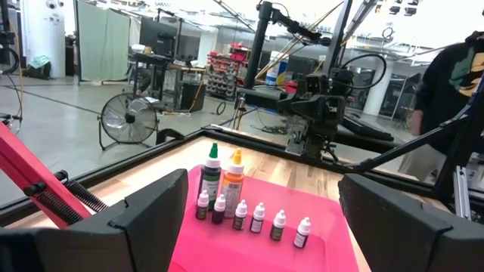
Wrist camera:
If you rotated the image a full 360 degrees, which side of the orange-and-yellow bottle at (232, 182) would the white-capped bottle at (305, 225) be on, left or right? right
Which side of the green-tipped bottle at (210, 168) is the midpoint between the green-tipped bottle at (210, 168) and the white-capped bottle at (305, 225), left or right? right
